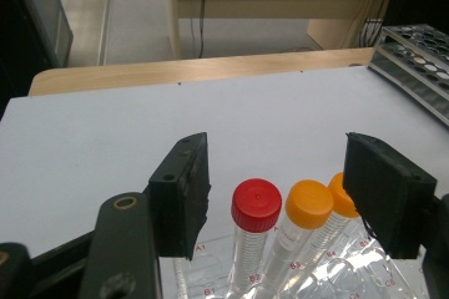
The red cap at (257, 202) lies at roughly 11.0 cm from the camera.
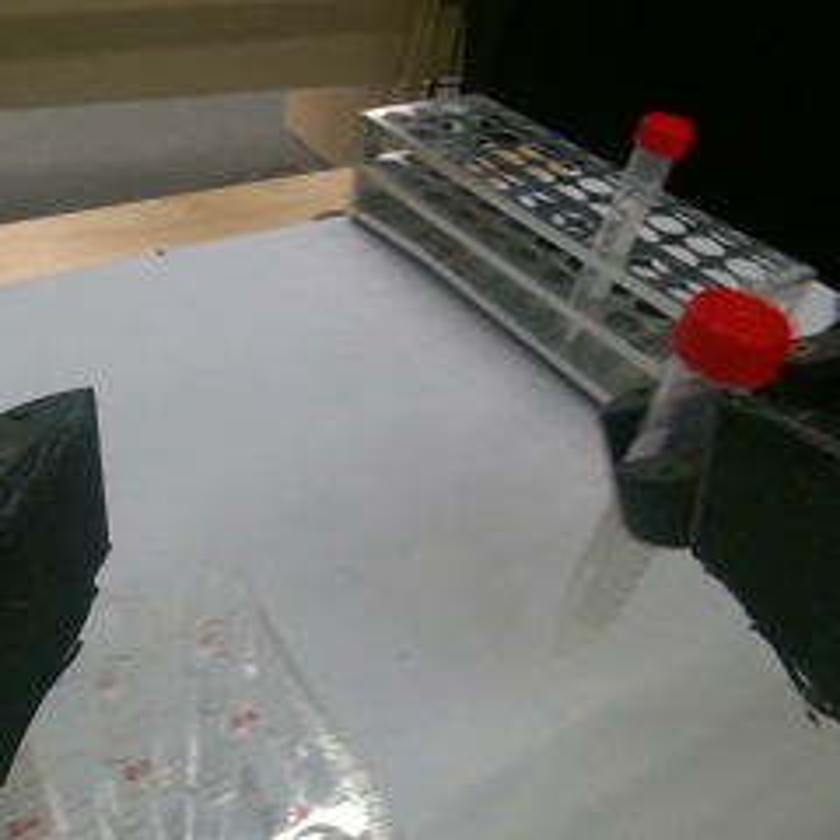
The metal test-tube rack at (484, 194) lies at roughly 40.1 cm from the camera.
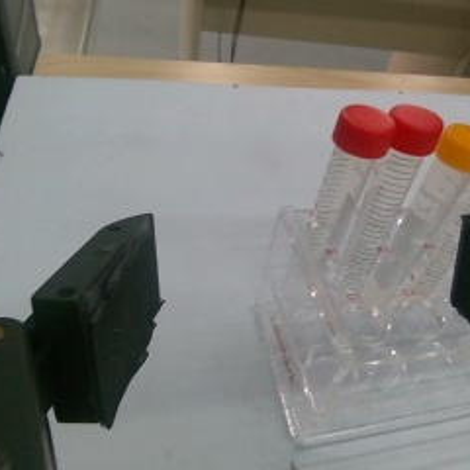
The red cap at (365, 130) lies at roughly 14.4 cm from the camera.
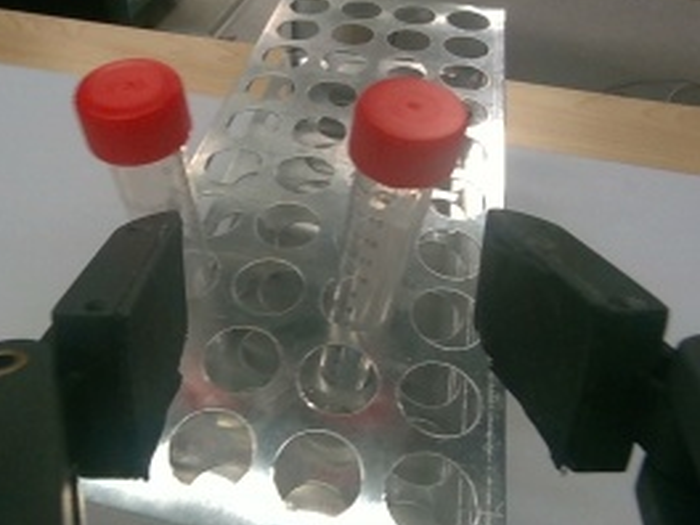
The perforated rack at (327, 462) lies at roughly 12.4 cm from the camera.
